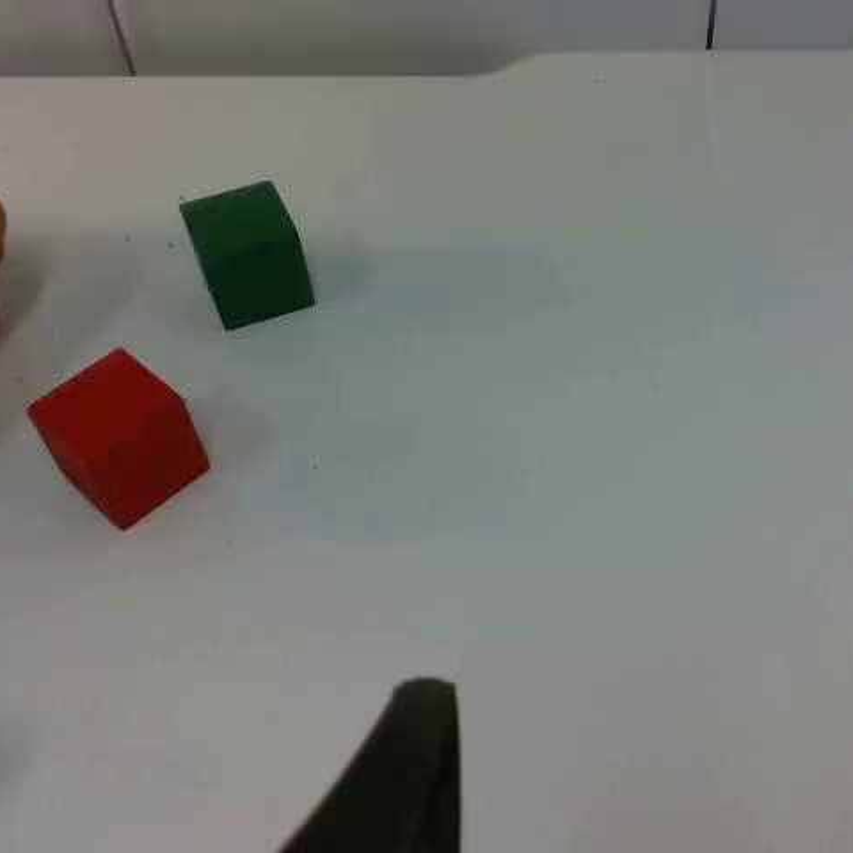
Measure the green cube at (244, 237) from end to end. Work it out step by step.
Real size ≈ 6.6 cm
Opposite edges: (229, 192), (270, 316)
Size in the image = √((270 − 229)² + (316 − 192)²) = 131 px
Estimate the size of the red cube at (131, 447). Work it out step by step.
Real size ≈ 6.8 cm
Opposite edges: (77, 373), (168, 498)
Size in the image = √((168 − 77)² + (498 − 373)²) = 155 px
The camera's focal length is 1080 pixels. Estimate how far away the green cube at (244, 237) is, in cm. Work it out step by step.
Distance from the camera = focal length × real size / size in the image = 1080 × 6.6 / 131 = 54.4 cm
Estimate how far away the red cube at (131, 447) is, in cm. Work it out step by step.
Distance from the camera = focal length × real size / size in the image = 1080 × 6.8 / 155 = 47.4 cm
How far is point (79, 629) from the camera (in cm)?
46.0
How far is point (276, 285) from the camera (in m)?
0.562
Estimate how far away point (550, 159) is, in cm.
65.8
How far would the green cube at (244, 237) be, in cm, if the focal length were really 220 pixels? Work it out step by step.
Distance from the camera = focal length × real size / size in the image = 220 × 6.6 / 131 = 11.1 cm
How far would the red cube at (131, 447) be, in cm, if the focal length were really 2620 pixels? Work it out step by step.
Distance from the camera = focal length × real size / size in the image = 2620 × 6.8 / 155 = 114.9 cm
